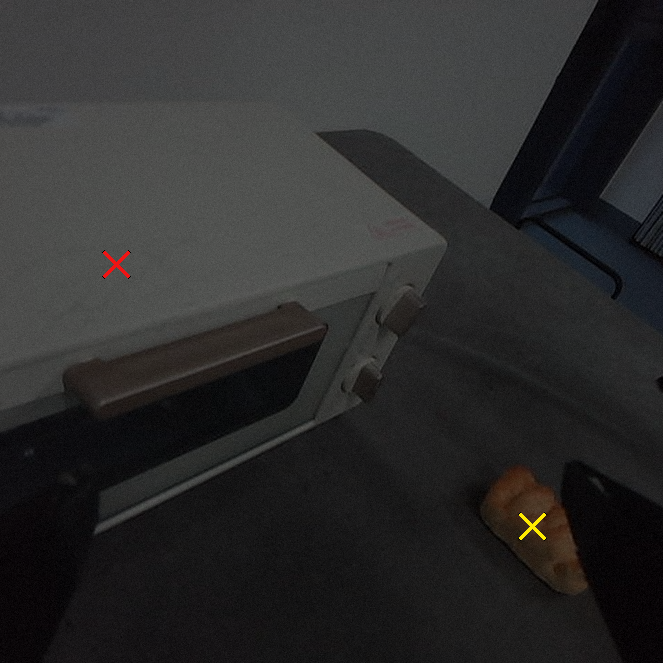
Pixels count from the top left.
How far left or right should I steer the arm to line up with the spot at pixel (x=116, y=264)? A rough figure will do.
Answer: left 106 mm
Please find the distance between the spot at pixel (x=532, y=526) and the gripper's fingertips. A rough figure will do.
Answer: 430 mm
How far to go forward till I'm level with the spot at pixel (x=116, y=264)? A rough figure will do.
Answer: 194 mm
